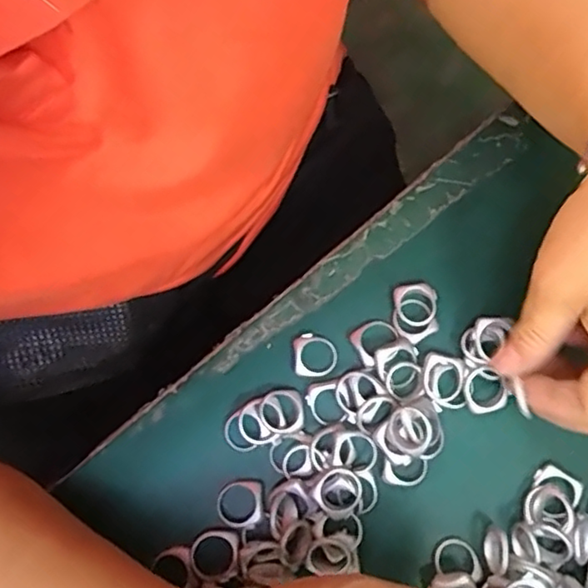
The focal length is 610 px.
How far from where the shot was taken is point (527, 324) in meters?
0.257

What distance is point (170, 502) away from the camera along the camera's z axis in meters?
0.300

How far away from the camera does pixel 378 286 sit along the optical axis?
31.1 cm

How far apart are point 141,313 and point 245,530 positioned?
15.1cm

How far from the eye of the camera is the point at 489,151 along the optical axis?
32.2 cm

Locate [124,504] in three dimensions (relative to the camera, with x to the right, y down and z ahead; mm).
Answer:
(-83, 103, 302)

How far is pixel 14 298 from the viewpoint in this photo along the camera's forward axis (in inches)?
10.20

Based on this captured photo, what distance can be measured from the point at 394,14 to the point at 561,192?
3.015ft

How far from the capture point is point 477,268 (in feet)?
1.010

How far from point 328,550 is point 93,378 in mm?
183

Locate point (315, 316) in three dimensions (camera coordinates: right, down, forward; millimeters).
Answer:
(11, 11, 310)

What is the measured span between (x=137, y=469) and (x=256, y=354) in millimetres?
81

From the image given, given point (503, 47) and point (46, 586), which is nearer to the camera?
point (46, 586)

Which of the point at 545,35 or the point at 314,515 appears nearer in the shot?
the point at 545,35

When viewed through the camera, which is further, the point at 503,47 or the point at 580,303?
the point at 503,47

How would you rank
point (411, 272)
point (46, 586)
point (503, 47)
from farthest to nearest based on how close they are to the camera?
point (411, 272), point (503, 47), point (46, 586)

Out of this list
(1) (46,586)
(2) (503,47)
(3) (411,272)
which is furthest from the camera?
(3) (411,272)

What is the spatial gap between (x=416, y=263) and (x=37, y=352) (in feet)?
0.743

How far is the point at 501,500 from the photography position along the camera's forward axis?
29.5 centimetres

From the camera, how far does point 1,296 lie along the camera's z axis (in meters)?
0.248

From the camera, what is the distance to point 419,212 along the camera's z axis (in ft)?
1.041

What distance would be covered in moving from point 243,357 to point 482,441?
0.408 ft

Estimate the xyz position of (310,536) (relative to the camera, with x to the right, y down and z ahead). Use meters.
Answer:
(0.008, 0.113, 0.289)
